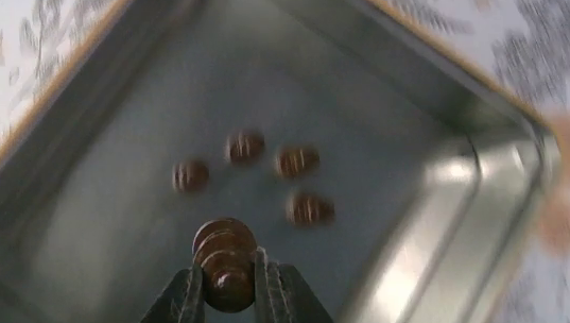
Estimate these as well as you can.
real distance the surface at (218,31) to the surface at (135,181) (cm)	8
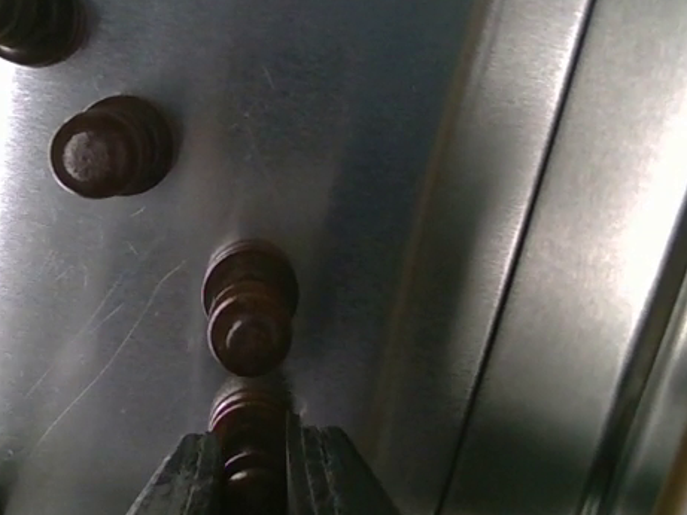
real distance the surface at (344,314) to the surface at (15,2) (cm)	7
